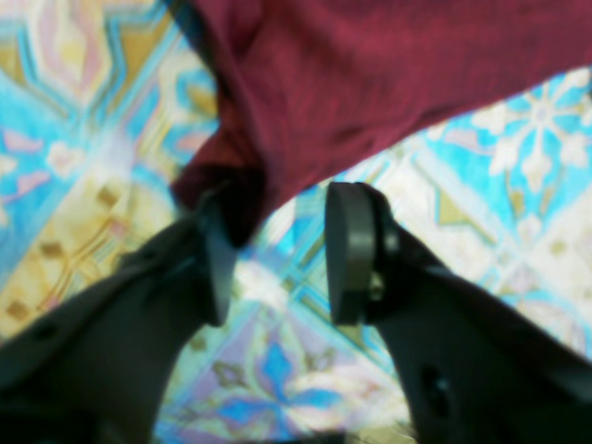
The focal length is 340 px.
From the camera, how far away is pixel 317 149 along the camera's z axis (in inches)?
5.22

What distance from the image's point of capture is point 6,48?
0.12 metres

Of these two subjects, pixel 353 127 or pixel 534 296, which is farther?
pixel 534 296

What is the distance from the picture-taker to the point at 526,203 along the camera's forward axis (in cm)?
15.9

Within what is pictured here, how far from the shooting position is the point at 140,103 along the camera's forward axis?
0.425 feet

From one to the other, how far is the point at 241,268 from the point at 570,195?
0.16 meters

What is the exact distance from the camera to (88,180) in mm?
134

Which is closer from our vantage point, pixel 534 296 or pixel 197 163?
pixel 197 163

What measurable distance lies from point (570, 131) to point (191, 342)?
0.20 m

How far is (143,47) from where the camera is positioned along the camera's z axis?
126 millimetres

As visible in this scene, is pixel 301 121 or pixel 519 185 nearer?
pixel 301 121

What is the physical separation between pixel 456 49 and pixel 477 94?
0.02m

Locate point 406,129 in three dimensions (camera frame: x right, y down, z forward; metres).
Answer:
(0.047, -0.039, 0.143)

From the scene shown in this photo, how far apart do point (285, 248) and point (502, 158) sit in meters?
0.11

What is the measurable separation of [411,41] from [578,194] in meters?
0.11

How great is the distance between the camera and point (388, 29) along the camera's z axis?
0.13 m

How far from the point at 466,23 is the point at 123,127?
144mm

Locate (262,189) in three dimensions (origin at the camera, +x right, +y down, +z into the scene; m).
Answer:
(-0.013, -0.013, 0.131)

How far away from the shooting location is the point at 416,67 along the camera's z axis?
0.14 metres

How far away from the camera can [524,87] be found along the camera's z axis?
144 mm

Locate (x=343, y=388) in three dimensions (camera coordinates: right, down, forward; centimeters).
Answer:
(2.4, 8.4, 16.9)
